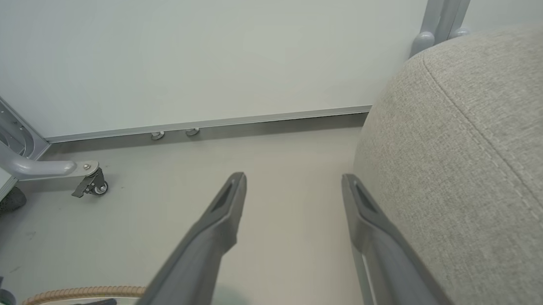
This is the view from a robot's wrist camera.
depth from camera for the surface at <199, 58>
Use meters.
0.491 m.
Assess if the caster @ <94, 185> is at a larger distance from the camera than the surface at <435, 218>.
Yes.
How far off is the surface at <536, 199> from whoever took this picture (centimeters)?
10.2 cm.
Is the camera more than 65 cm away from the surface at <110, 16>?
No.
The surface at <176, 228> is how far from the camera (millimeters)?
498 mm.
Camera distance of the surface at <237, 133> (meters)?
0.677 m.
